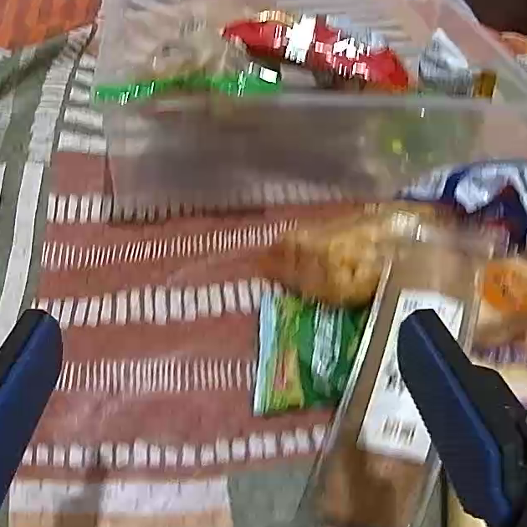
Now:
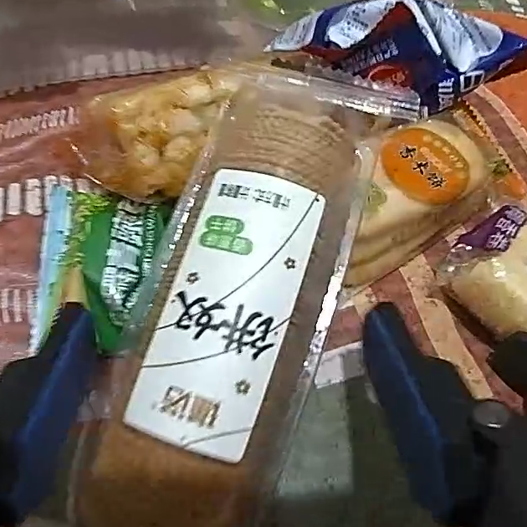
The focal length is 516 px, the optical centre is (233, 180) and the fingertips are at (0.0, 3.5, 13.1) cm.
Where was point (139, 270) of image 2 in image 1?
[333, 351]
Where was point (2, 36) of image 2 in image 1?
[199, 162]
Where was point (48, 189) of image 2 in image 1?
[255, 291]
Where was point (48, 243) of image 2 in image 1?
[263, 333]
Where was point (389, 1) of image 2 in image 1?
[498, 169]
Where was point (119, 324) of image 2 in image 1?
[317, 388]
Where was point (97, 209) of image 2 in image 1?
[300, 310]
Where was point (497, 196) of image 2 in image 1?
out of view
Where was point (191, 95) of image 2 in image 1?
[372, 236]
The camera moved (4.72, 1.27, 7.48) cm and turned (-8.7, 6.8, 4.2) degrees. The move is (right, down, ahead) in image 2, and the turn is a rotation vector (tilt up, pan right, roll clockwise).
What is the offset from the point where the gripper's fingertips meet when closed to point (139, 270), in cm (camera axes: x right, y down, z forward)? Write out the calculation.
Match in image 1: (333, 351)
Lens distortion: too large to triangulate
Depth ≈ 14.0 cm
Right of the camera = (x - centre x) × depth / focal length = (139 - 233) × 14.0 / 516 = -2.6 cm
Down from the camera = (y - centre y) × depth / focal length = (270 - 180) × 14.0 / 516 = 2.4 cm
Offset = (right, down, depth) - fingertips = (-2.6, 2.4, 14.0) - (0.0, 3.5, 13.1) = (-2.6, -1.1, 0.9) cm
Between the fingers? maybe
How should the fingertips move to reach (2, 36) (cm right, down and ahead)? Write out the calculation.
Match in image 1: (199, 162)
Lens distortion: too large to triangulate
Depth ≈ 17.8 cm
Right of the camera ≈ -8.9 cm
Down from the camera ≈ -5.5 cm
Offset = (right, down, depth) - fingertips = (-8.9, -5.5, 17.8) - (0.0, 3.5, 13.1) = (-8.9, -9.0, 4.7) cm
Between the fingers? no
